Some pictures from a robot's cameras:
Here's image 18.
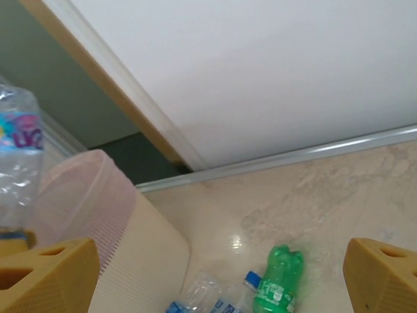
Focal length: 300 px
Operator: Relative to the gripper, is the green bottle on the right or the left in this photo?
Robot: Right
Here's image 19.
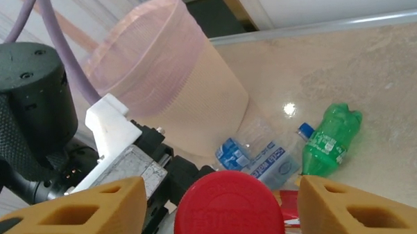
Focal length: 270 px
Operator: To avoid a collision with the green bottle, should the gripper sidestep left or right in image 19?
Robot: Left
